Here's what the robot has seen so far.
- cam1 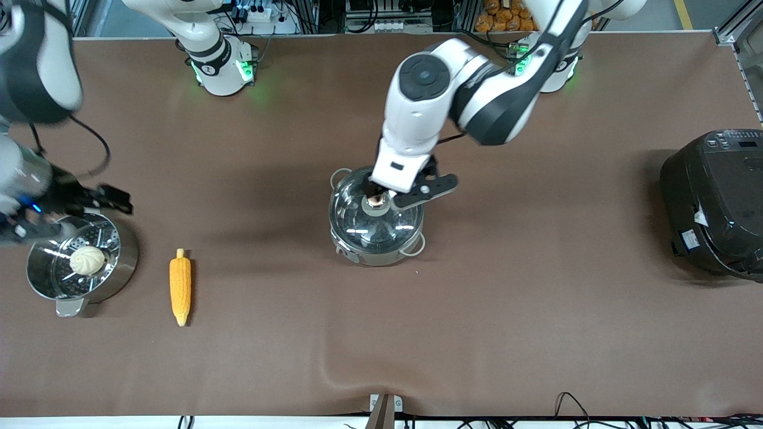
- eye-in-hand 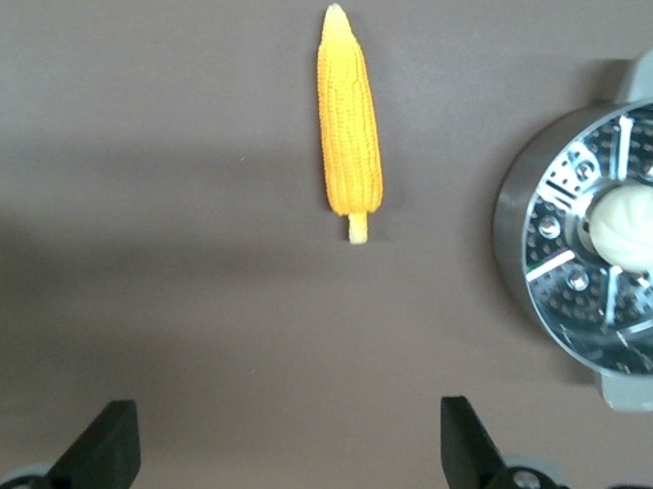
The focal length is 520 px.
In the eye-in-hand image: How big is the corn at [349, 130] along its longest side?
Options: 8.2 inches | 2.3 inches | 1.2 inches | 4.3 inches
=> 8.2 inches
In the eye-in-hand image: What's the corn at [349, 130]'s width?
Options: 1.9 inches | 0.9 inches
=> 1.9 inches
